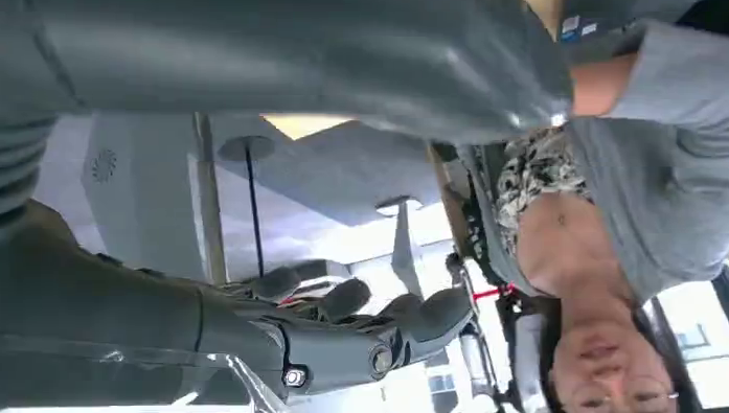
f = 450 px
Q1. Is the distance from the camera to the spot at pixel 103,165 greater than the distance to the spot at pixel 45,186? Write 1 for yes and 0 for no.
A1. 0

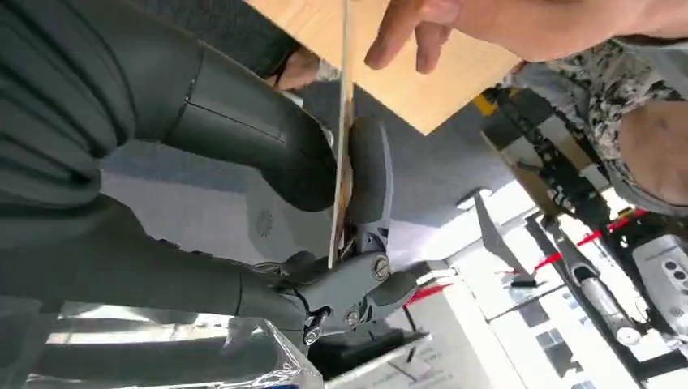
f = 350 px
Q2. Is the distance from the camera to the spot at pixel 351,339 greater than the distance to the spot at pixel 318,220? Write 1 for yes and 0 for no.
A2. 0

